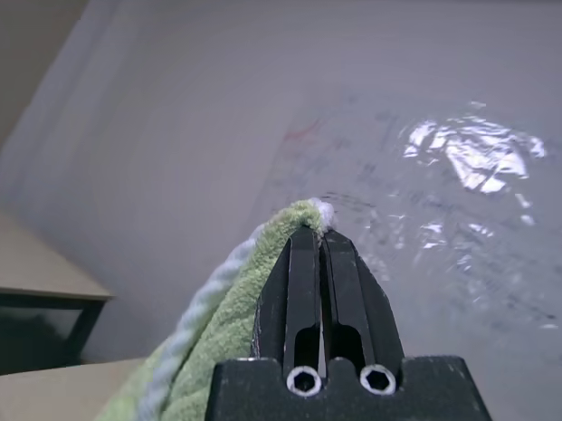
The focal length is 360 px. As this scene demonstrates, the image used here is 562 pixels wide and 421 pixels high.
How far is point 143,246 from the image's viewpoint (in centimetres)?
154.4

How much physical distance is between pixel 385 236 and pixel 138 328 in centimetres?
106.1

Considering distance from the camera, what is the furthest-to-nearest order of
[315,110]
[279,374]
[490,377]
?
[315,110]
[490,377]
[279,374]

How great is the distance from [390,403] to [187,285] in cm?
141.4

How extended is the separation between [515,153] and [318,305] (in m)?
1.167

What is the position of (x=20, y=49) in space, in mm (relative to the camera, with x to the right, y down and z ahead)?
(-1481, -917, 1990)

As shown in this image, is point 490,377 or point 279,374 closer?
point 279,374

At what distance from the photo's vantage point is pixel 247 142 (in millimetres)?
1438

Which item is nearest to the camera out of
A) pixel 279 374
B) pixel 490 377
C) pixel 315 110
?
pixel 279 374

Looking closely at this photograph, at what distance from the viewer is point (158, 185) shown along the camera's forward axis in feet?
5.214

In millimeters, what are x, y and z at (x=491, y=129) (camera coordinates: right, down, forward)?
(634, -245, 1068)

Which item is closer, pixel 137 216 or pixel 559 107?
pixel 559 107

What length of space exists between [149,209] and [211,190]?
33.1 cm

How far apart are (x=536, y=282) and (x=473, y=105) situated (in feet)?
1.801

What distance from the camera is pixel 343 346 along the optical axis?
0.272 feet

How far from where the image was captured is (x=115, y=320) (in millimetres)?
1526

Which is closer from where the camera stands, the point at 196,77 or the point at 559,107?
the point at 559,107

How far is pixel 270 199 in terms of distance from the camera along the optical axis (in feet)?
4.351

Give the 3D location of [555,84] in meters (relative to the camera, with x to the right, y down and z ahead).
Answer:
(0.797, -0.366, 1.031)

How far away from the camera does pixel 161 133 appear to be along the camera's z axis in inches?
65.52

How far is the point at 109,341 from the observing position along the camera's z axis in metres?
1.514

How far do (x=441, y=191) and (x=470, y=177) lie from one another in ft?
0.296

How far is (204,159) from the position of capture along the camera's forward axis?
4.965 feet
